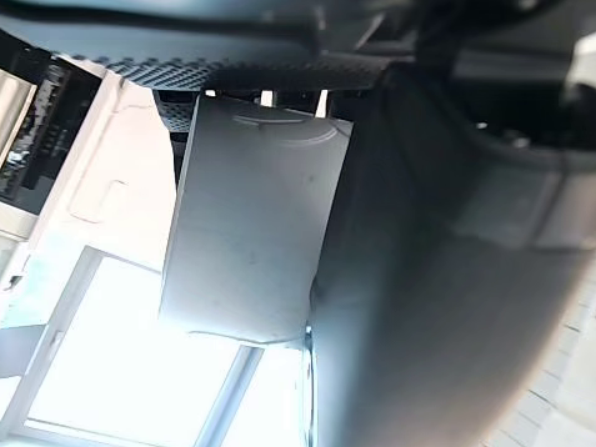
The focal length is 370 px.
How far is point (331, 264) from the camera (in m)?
0.066
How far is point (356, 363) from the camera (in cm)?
6.0
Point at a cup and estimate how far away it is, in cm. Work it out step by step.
Position in the image: (251, 227)
Edges: (229, 338), (274, 109)
Span in the image = sqrt((274 - 229)^2 + (338 - 109)^2) = 233 px
True span: about 6.0 cm
Distance from the camera = focal length * true span / span in the image = 370 * 6.0 / 233 = 9.5 cm
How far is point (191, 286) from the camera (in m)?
0.091
